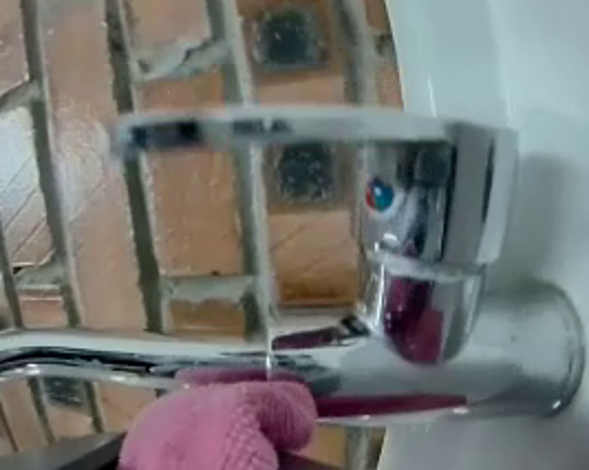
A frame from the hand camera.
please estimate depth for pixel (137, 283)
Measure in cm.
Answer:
17.7 centimeters
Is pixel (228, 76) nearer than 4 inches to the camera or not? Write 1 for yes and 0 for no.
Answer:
0
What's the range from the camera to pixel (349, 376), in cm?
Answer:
9.7 centimeters
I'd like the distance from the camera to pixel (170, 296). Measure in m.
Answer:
0.179 meters
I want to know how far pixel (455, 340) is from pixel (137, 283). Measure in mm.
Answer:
158 millimeters
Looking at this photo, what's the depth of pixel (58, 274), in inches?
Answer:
7.0 inches
